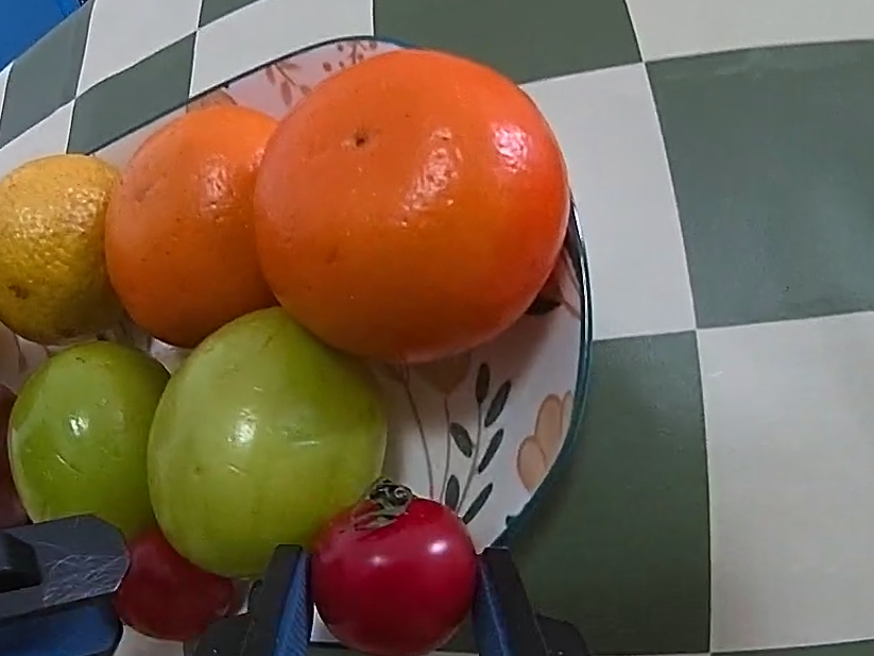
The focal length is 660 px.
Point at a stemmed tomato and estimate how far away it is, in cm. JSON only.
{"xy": [394, 575], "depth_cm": 10.7}
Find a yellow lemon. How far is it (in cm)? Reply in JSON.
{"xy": [37, 244], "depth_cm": 16.3}
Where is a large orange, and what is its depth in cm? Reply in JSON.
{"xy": [411, 201], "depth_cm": 10.5}
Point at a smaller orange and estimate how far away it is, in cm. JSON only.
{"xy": [187, 223], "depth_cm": 14.1}
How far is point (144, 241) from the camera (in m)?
0.146
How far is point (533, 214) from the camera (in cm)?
10.6
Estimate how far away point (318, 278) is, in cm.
11.5
